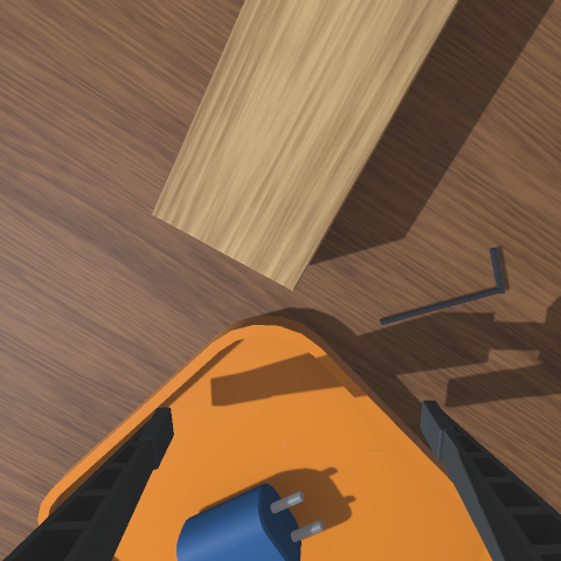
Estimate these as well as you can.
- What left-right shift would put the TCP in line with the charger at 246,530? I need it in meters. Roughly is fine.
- Left: 0.02m
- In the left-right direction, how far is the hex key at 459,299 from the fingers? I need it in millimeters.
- Right: 71mm
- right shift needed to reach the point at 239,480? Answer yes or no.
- No
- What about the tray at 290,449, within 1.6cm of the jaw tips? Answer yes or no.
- No
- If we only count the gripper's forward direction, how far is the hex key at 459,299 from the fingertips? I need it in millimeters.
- 9mm
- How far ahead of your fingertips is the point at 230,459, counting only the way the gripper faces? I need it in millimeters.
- 14mm
